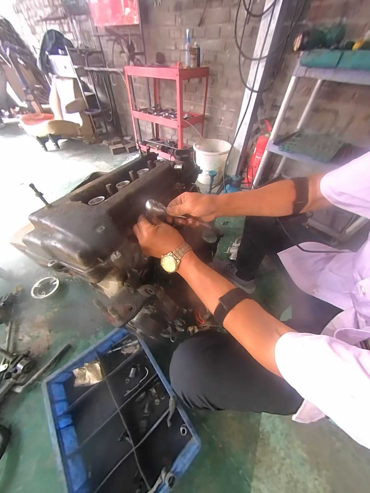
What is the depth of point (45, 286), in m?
0.805
